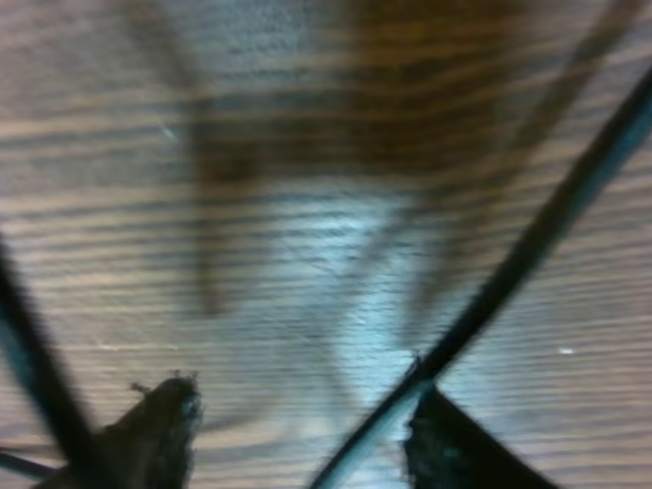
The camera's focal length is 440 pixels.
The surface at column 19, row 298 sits 0.11m from the camera.
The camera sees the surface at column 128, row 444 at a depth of 0.06m.
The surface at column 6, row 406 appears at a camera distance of 0.14m.
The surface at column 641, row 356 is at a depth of 0.10m.
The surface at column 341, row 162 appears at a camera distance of 0.08m.
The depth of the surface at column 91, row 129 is 0.08m.
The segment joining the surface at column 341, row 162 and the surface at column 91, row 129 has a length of 0.05m.
